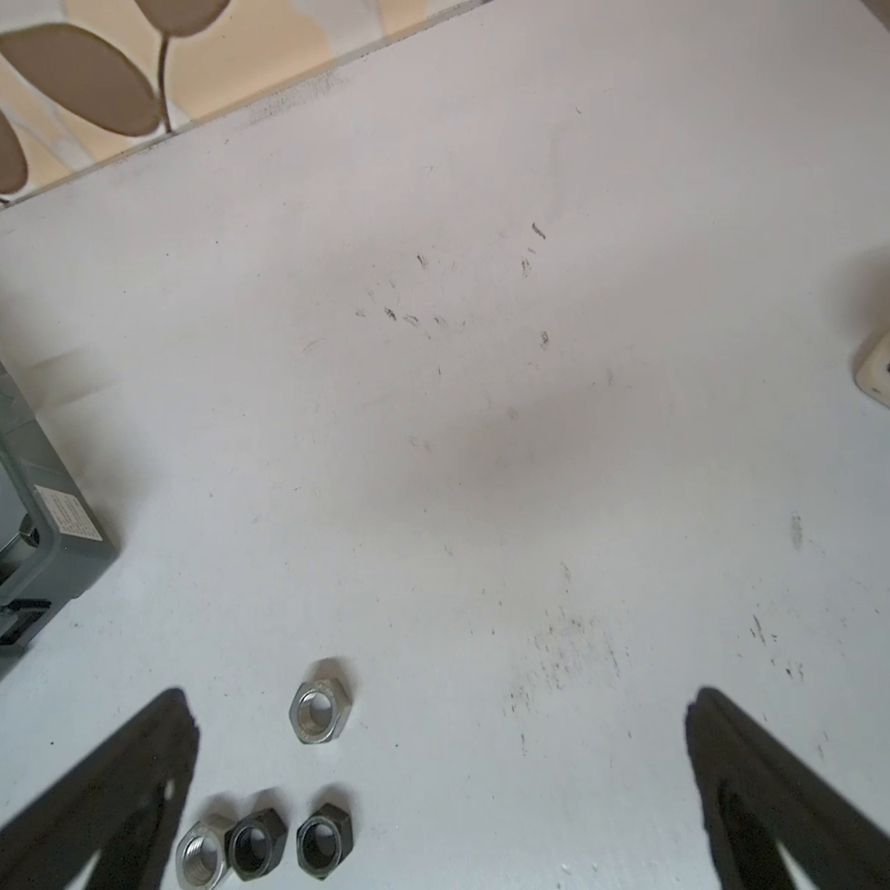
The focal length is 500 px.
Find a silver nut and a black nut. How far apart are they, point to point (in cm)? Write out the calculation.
Silver nut: pixel (322, 699), depth ≈ 23.7 cm
Black nut: pixel (327, 832), depth ≈ 21.7 cm
Difference across the image ≈ 4.5 cm
Depth difference = 23.7 - 21.7 = 2.0 cm
Distance = sqrt(difference across the image^2 + depth difference^2) = sqrt(4.5^2 + 2.0^2) = 4.9 cm
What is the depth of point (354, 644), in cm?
24.2
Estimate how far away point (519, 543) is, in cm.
24.0
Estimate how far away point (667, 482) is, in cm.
23.5
